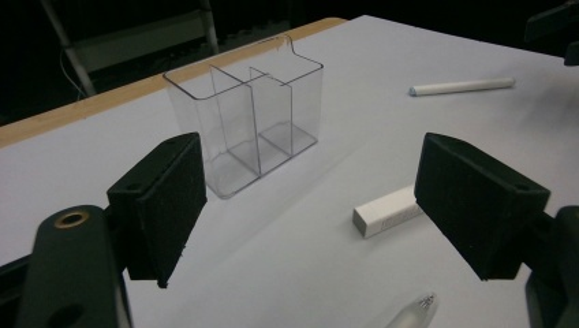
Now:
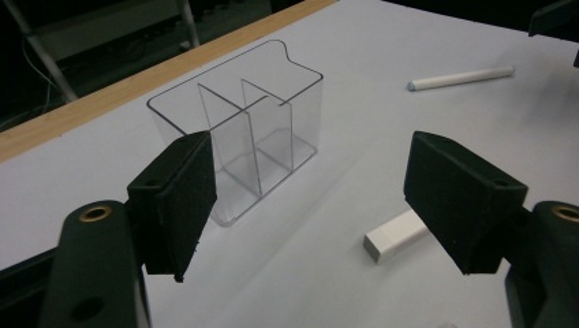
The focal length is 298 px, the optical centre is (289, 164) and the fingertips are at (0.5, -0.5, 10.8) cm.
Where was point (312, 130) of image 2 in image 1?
[313, 124]
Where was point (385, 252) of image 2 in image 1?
[372, 224]
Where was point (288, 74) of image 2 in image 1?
[291, 63]
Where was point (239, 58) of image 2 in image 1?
[249, 48]
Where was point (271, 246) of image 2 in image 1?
[265, 218]
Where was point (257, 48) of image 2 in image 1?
[266, 42]
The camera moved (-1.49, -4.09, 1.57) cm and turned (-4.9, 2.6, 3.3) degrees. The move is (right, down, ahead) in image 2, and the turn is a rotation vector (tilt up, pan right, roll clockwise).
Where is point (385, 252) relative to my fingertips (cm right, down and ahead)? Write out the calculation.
In image 1: (372, 224)
Lens distortion: small
With the camera's turn undone = (372, 224) rotated by (4.9, -2.6, -3.3) degrees = (359, 193)
Shift in y = 193 - 252 = -59 px
Pixels from centre = 193 - 164 = 29 px
Depth = (focal length × move down - pixels from centre × move ahead) / shift = (298 × (-4.09) - 29 × 1.57) / (-59) = (-1218.82 - 45.53) / (-59) = -1264.35 / (-59) = 21.4 cm
Right of the camera = (x - centre x) × depth / focal length = (385 - 289) × 21.4 / 298 = 6.9 cm
Down from the camera = (y - centre y) × depth / focal length = (252 - 164) × 21.4 / 298 = 6.3 cm
Offset = (right, down, depth) - fingertips = (6.9, 6.3, 21.4) - (0.5, -0.5, 10.8) = (6.4, 6.8, 10.6) cm
Between the fingers? no
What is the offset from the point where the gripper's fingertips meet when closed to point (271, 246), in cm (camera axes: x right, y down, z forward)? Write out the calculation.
In image 1: (265, 218)
Lens distortion: small
With the camera's turn undone = (265, 218) rotated by (4.9, -2.6, -3.3) degrees = (254, 194)
Shift in y = 194 - 246 = -52 px
Pixels from centre = 194 - 164 = 30 px
Depth = (focal length × move down - pixels from centre × move ahead) / shift = (298 × (-4.09) - 30 × 1.57) / (-52) = (-1218.82 - 47.1) / (-52) = -1265.92 / (-52) = 24.3 cm
Right of the camera = (x - centre x) × depth / focal length = (271 - 289) × 24.3 / 298 = -1.5 cm
Down from the camera = (y - centre y) × depth / focal length = (246 - 164) × 24.3 / 298 = 6.7 cm
Offset = (right, down, depth) - fingertips = (-1.5, 6.7, 24.3) - (0.5, -0.5, 10.8) = (-2.0, 7.2, 13.5) cm
Between the fingers? no
